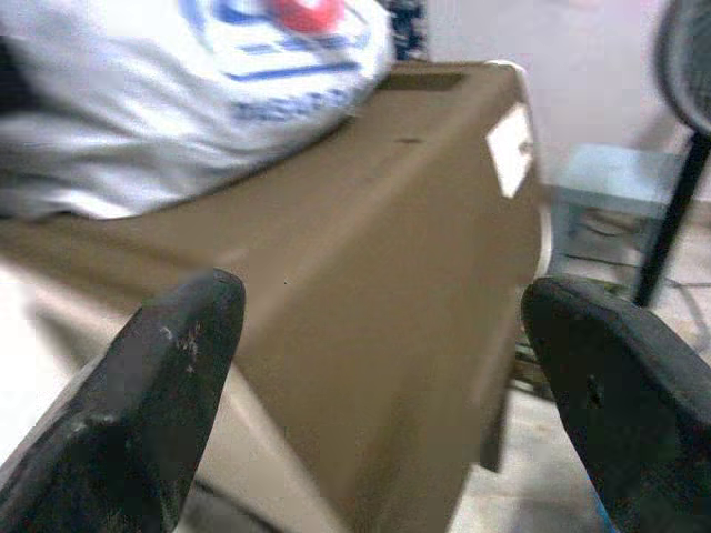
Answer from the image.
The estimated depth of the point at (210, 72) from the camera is nine inches.
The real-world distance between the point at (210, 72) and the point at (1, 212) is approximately six inches.
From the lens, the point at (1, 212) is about ten inches away.
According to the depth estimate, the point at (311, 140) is thirteen inches from the camera.
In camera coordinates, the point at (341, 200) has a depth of nine inches.
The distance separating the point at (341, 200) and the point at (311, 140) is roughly four inches.
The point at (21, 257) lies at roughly eight inches from the camera.
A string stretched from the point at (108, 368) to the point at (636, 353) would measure three inches.
